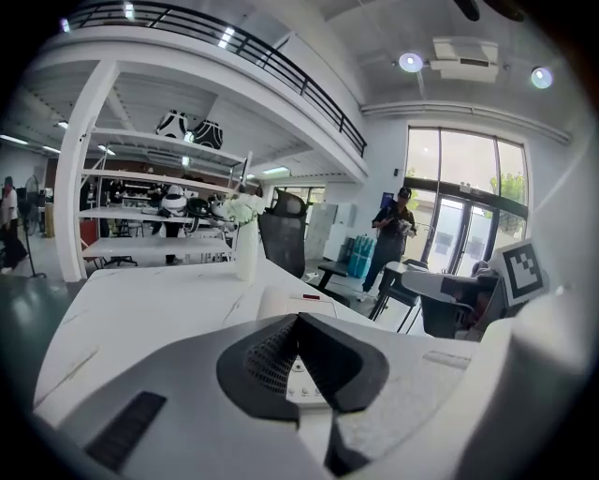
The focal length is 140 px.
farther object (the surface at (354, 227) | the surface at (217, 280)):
The surface at (354, 227)
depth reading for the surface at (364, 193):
3.64 meters
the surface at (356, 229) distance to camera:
3.81 meters
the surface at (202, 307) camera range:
0.28 meters
